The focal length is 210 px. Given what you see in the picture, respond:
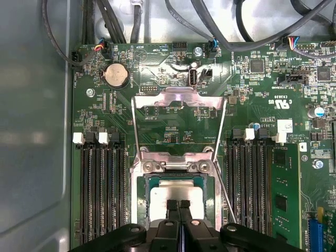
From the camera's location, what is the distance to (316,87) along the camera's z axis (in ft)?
0.588

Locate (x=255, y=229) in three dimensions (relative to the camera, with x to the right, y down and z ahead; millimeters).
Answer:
(74, 84, 172)

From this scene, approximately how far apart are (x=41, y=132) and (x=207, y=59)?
14.3 cm

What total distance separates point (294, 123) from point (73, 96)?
0.636 ft

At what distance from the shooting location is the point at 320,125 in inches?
6.82

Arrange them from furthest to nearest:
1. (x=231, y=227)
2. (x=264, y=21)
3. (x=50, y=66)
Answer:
(x=264, y=21)
(x=50, y=66)
(x=231, y=227)

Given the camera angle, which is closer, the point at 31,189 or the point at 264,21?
the point at 31,189

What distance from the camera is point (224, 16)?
7.81 inches

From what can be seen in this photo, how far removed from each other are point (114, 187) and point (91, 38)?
141 mm

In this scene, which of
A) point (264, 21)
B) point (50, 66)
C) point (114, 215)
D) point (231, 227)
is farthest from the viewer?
point (264, 21)

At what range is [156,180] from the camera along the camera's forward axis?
17.1 centimetres

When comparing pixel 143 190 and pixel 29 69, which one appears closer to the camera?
pixel 29 69

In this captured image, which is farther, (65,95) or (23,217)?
(65,95)

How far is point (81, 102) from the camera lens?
18.2 cm

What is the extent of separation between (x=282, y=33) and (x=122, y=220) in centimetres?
20.5

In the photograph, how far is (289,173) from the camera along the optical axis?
0.150 m

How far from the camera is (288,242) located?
149 millimetres

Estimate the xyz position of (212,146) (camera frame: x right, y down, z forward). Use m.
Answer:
(0.039, 0.015, 0.177)

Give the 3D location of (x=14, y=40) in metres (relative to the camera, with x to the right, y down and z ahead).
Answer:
(-0.087, -0.051, 0.118)

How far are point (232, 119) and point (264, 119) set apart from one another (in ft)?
0.089

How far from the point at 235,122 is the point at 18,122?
6.17 inches

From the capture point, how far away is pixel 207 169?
0.558 feet

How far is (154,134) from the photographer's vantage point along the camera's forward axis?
180 millimetres
